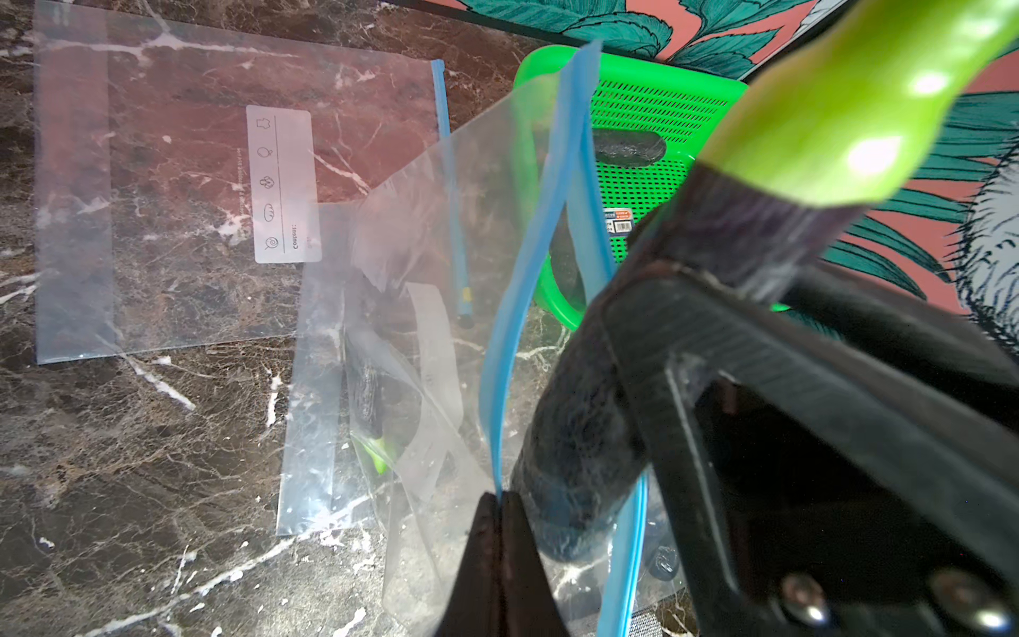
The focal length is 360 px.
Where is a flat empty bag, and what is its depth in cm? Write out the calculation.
Location: (192, 192)
Opposite edges: (235, 32), (236, 339)
Apparent size = √((236 − 235)² + (339 − 32)²) = 307 px
Physical size ≈ 26.9 cm
Depth = focal length × physical size ÷ apparent size = 360 × 26.9 ÷ 307 = 31.5 cm
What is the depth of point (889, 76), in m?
0.043
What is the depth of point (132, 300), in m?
0.278
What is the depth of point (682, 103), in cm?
44.4
